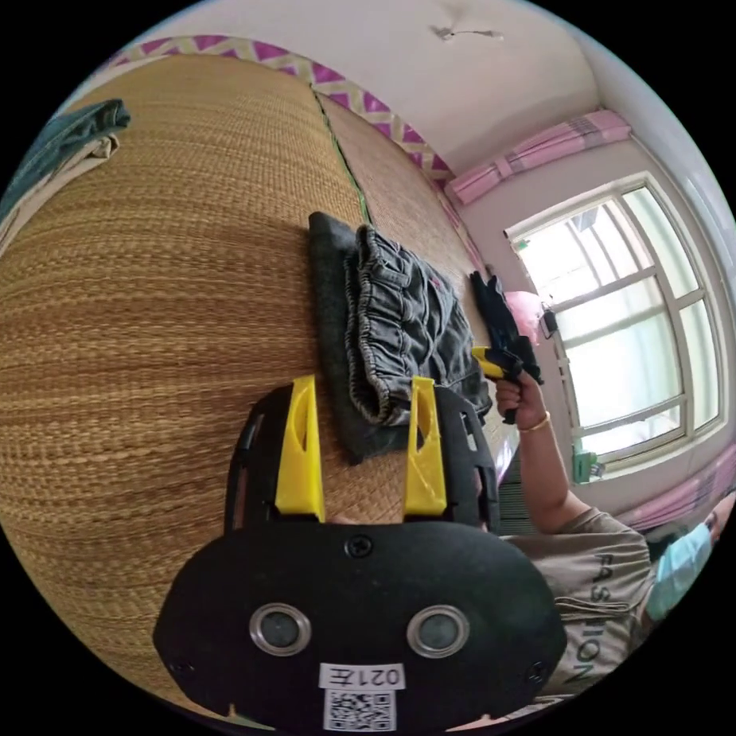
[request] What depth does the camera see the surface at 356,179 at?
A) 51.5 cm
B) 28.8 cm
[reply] A
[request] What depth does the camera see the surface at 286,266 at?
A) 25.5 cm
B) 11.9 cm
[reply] A
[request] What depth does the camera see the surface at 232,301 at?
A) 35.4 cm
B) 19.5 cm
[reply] B
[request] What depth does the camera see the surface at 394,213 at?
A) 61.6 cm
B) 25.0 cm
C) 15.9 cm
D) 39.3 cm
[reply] A
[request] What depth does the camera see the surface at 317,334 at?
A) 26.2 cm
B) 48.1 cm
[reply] A
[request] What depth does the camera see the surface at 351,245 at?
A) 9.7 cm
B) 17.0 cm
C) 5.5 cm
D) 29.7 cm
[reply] D
